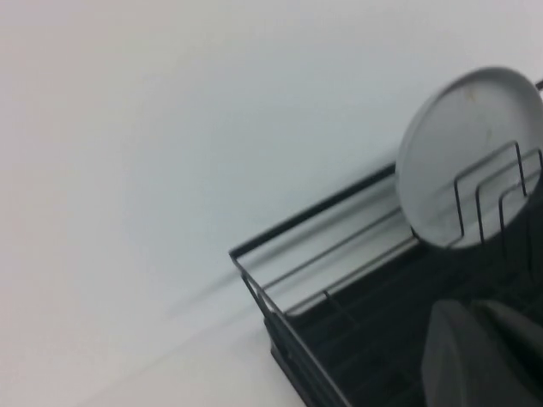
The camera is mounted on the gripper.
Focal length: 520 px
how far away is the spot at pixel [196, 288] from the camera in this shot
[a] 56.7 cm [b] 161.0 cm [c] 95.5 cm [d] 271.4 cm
[a] 56.7 cm
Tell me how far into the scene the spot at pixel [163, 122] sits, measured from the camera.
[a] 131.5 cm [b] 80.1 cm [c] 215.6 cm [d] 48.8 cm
[d] 48.8 cm
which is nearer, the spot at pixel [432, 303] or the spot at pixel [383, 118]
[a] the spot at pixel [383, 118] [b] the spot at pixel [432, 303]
[b] the spot at pixel [432, 303]
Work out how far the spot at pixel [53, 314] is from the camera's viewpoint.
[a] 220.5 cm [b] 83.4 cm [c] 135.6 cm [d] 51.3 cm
[d] 51.3 cm
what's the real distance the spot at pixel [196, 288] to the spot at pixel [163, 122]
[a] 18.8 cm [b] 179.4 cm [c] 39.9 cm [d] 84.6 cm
[a] 18.8 cm
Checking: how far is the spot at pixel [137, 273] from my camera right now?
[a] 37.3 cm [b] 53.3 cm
[b] 53.3 cm
